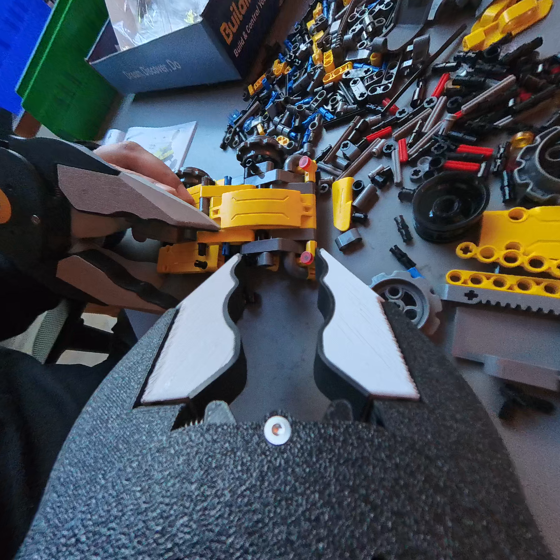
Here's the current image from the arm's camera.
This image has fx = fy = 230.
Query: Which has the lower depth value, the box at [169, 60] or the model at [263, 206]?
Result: Closer: the model
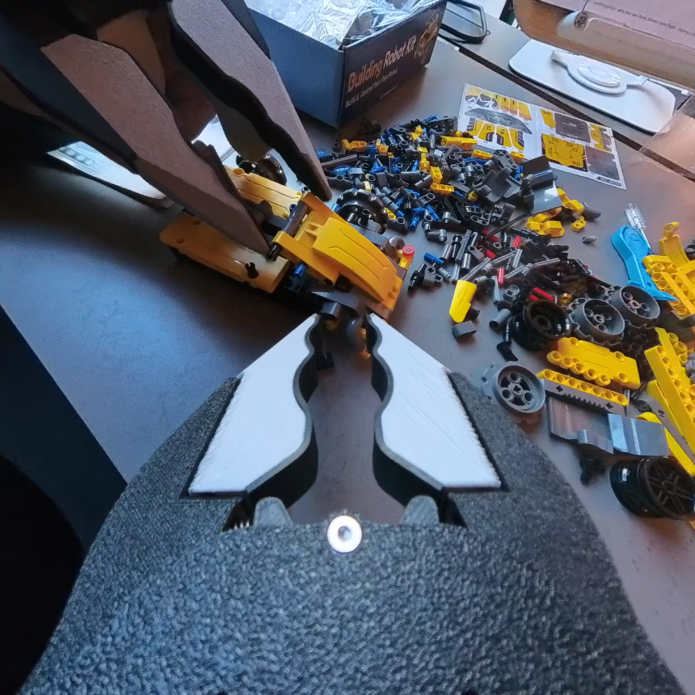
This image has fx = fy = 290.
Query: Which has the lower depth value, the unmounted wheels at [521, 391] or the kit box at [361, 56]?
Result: Closer: the unmounted wheels
